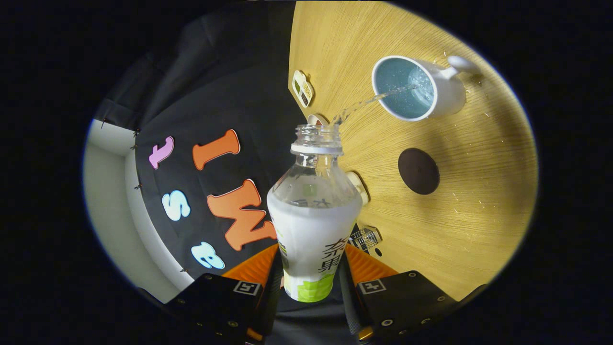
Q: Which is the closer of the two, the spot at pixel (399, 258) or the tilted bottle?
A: the tilted bottle
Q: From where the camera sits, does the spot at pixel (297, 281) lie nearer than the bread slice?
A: bread slice not found
